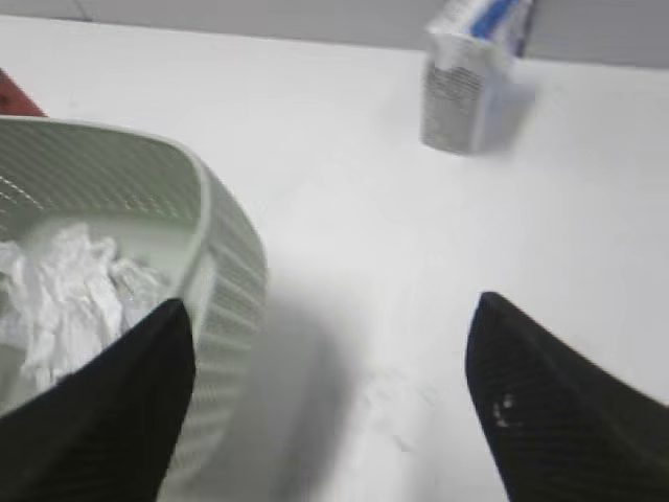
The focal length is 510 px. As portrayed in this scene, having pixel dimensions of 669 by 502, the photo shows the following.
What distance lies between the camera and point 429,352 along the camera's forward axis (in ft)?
1.016

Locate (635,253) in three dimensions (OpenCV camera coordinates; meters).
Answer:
(0.181, 0.013, 0.313)

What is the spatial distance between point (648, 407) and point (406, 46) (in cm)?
39.8

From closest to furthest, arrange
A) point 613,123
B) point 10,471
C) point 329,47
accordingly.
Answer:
1. point 10,471
2. point 613,123
3. point 329,47

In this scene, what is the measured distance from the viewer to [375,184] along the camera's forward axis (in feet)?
1.200

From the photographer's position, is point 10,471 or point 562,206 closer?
point 10,471

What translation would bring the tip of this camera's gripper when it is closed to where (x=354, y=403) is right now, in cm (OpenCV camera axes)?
(1.2, 7.6, 18.4)

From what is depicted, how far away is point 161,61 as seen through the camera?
0.476 m

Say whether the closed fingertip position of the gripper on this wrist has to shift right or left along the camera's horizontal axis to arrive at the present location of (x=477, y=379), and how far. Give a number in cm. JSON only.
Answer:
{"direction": "right", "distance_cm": 3.2}

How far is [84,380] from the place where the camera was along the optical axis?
84 mm

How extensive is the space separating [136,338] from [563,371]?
7.7cm

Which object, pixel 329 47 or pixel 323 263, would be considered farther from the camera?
pixel 329 47

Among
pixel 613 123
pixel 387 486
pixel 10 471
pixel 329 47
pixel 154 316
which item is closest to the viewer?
pixel 10 471

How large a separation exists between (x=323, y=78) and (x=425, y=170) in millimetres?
124

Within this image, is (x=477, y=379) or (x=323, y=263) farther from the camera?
(x=323, y=263)

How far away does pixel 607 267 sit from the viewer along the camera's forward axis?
31.3cm

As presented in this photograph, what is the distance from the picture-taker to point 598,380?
8.3 cm

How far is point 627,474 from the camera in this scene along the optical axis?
62 millimetres

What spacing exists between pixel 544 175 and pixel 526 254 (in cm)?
6.0

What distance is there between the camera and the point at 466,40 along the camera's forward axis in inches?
11.59

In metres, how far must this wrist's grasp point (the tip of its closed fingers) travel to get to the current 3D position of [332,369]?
0.204

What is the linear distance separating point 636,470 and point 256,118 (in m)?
0.388

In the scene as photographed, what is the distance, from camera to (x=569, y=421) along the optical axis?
0.076 m

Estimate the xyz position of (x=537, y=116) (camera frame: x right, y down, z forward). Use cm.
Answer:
(14.3, -8.2, 36.8)

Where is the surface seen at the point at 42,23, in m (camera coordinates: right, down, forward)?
(-0.310, -0.220, 0.544)

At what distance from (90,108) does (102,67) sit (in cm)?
4.8

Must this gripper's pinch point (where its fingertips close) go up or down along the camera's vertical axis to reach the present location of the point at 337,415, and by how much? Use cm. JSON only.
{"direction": "down", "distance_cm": 8.3}
